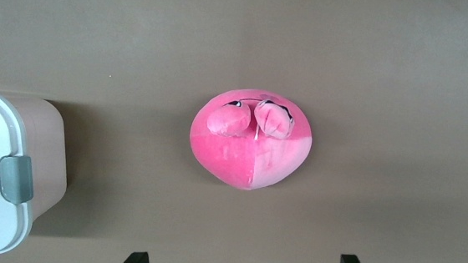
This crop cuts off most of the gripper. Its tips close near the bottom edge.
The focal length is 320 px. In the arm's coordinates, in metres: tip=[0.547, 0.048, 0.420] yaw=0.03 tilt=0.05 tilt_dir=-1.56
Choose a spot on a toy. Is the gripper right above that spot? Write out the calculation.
Toy: pixel (249, 135)
Where the gripper would land: (259, 153)
Gap right in the image ~ -0.014 m
Gap up in the image ~ 0.025 m
Image right, in the arm's axes = (cos(yaw), sin(yaw)) = (cos(0.03), sin(0.03)) = (1.000, 0.030)
Image up, in the arm's axes = (-sin(yaw), cos(yaw)) = (-0.030, 1.000)
Move = gap right * image right + gap up * image up = -0.014 * (1.000, 0.030) + 0.025 * (-0.030, 1.000) = (-0.015, 0.025) m
New position = tip + move = (0.547, 0.048) + (-0.015, 0.025) = (0.532, 0.073) m
Distance to move = sqrt((-0.015)**2 + 0.025**2) = 0.029 m
Lined up (within 0.02 m)? 0.029 >= 0.02, so no
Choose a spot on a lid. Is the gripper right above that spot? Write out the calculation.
Lid: pixel (15, 162)
Where the gripper would land: (259, 153)
Gap right in the image ~ -0.319 m
Gap up in the image ~ -0.004 m
Image right, in the arm's axes = (cos(yaw), sin(yaw)) = (cos(0.03), sin(0.03)) = (1.000, 0.030)
Image up, in the arm's axes = (-sin(yaw), cos(yaw)) = (-0.030, 1.000)
Move = gap right * image right + gap up * image up = -0.319 * (1.000, 0.030) + (-0.004) * (-0.030, 1.000) = (-0.319, -0.014) m
New position = tip + move = (0.547, 0.048) + (-0.319, -0.014) = (0.228, 0.034) m
Distance to move = sqrt((-0.319)**2 + (-0.014)**2) = 0.319 m
Lined up (within 0.02 m)? 0.319 >= 0.02, so no
